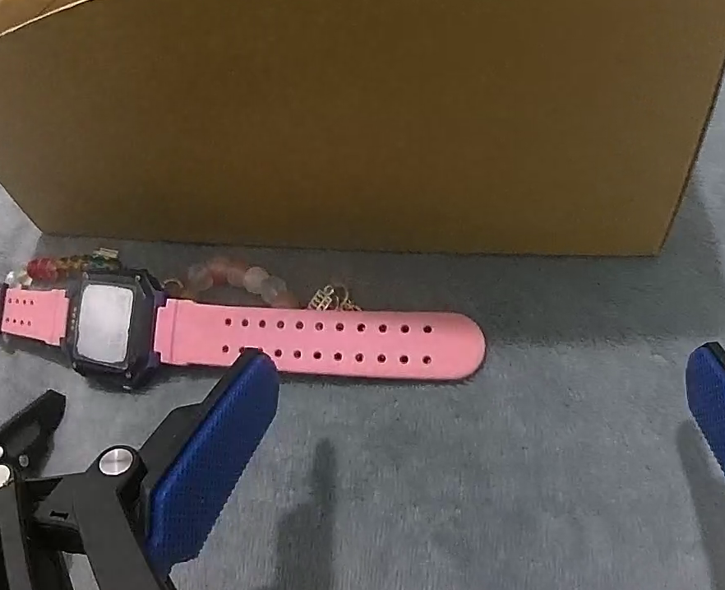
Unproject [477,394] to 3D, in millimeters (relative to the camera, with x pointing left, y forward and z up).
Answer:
(-32, 143, -29)

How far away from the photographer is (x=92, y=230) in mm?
220

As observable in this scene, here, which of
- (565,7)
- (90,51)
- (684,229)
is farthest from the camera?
(684,229)

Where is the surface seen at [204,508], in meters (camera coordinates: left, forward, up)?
(0.031, 0.085, -0.040)

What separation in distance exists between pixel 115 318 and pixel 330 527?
103mm

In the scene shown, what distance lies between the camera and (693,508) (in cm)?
10.8

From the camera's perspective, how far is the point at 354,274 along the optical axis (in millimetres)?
176

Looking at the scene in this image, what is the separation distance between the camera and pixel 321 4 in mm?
94

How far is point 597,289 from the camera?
0.150 m

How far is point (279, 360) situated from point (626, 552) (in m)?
0.115

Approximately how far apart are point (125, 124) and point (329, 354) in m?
0.097

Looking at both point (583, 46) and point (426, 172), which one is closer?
point (583, 46)

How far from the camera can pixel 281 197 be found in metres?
0.160

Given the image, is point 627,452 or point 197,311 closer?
point 627,452

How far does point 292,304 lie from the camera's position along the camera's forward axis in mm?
172

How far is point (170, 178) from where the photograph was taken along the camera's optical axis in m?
0.165

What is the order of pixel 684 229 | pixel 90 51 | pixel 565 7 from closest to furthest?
pixel 565 7
pixel 90 51
pixel 684 229

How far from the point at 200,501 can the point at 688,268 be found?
0.517 ft

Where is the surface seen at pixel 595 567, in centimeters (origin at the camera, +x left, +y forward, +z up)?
(-5.5, 11.0, -7.5)

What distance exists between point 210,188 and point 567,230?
4.62 inches

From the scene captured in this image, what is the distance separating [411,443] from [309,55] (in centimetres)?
10.5

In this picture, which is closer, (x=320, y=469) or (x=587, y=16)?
(x=587, y=16)

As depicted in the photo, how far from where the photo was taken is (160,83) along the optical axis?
0.125m
